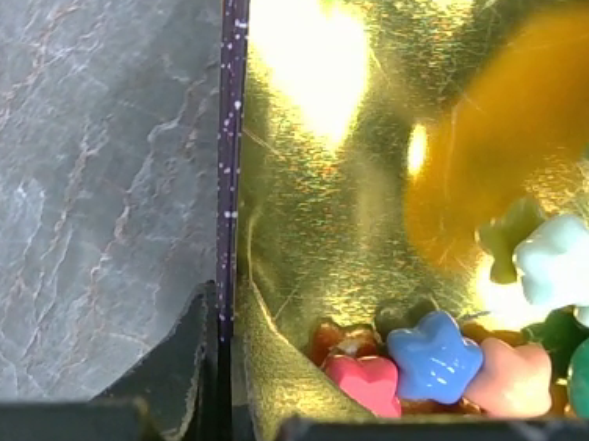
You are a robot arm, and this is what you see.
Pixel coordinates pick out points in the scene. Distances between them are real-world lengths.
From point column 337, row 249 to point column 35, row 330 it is 12.6 cm.
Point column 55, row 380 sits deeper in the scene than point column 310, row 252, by 5.6 cm.
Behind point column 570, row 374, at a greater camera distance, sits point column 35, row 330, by 5.6 cm.
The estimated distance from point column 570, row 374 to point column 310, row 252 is 7.5 cm.
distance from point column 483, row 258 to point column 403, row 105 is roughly 4.7 cm
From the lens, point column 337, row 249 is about 17.0 cm away.
